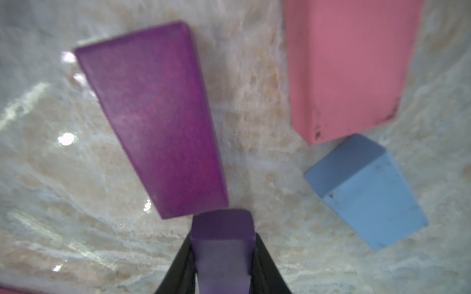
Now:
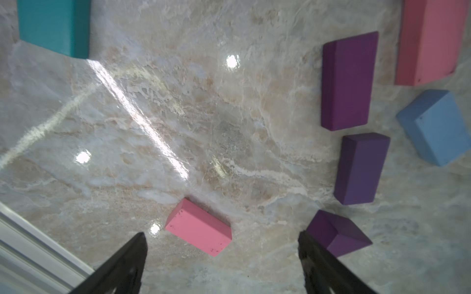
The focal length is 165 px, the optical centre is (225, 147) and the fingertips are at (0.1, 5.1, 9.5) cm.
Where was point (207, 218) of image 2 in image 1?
out of view
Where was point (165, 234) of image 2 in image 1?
out of view
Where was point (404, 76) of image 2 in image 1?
[299, 121]
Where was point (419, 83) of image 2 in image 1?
[321, 139]
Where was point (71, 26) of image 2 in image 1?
out of view
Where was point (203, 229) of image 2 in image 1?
out of view
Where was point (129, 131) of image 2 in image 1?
out of view
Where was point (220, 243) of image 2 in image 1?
out of view
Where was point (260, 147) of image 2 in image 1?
[74, 225]
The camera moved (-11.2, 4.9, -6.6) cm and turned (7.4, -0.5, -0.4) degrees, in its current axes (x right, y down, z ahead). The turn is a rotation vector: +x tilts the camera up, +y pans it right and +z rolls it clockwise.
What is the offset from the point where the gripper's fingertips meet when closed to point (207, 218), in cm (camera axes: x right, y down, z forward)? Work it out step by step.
Match in image 1: out of view, so can't triangulate
Estimated depth ≈ 16.4 cm
Right of the camera ≈ -1.7 cm
Down from the camera ≈ 6.6 cm
From the fingertips = (right, down, depth) - fingertips = (-1.7, 6.6, 16.4) - (0.1, 5.1, 9.5) = (-1.8, 1.5, 6.9) cm
Between the fingers? no
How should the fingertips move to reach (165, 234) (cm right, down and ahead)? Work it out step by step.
Match in image 1: out of view, so can't triangulate
Estimated depth ≈ 17.6 cm
Right of the camera ≈ -6.3 cm
Down from the camera ≈ 8.8 cm
From the fingertips = (right, down, depth) - fingertips = (-6.3, 8.8, 17.6) - (0.1, 5.1, 9.5) = (-6.4, 3.7, 8.1) cm
Between the fingers? no
